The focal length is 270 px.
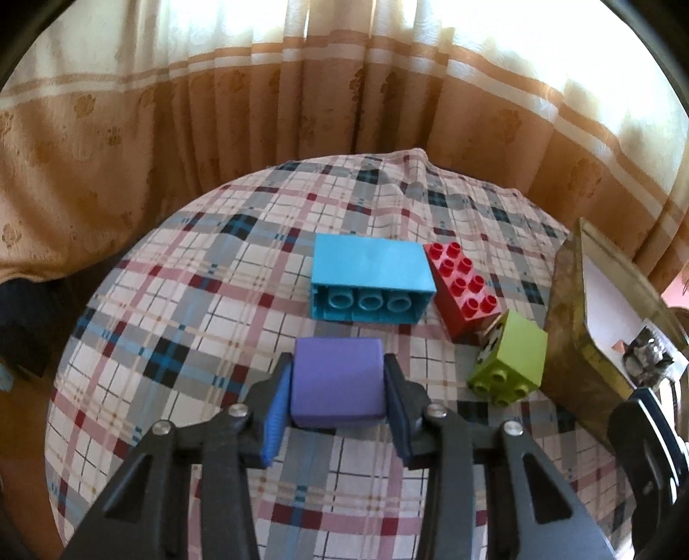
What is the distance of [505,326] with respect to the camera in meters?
0.117

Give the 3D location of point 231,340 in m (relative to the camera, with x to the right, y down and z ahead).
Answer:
(-0.055, 0.024, 0.129)

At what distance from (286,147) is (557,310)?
0.661 metres

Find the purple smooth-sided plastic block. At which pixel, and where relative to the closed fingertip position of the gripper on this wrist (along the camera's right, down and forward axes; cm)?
(337, 381), offset (0.1, 0.0, -2.8)

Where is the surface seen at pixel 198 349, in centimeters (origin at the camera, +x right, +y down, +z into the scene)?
(-7.2, 2.9, 12.2)

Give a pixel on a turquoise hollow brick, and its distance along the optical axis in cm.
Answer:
(370, 280), 12.7 cm

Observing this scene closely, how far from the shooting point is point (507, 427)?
62 millimetres

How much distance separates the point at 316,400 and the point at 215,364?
0.189ft

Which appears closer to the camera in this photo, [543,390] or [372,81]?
[543,390]

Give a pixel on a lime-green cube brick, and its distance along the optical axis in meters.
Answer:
(510, 361), 0.104 meters

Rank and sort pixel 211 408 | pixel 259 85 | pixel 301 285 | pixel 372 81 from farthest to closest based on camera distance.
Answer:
1. pixel 259 85
2. pixel 372 81
3. pixel 301 285
4. pixel 211 408

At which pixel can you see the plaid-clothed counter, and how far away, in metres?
(172, 301), 0.135 metres

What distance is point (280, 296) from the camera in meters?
0.152

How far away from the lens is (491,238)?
21.5 cm

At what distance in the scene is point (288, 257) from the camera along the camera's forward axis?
0.563ft

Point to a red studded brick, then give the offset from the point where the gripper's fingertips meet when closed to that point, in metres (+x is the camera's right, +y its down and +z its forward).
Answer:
[463, 287], offset (0.074, -0.039, 0.011)

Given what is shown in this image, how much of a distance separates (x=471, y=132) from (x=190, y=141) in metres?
0.942

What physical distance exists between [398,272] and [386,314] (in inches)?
1.03

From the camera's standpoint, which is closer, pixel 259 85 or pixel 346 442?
pixel 346 442

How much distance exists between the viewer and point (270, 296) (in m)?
0.151

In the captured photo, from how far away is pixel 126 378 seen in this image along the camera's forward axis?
101mm

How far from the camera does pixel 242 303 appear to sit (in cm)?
14.4
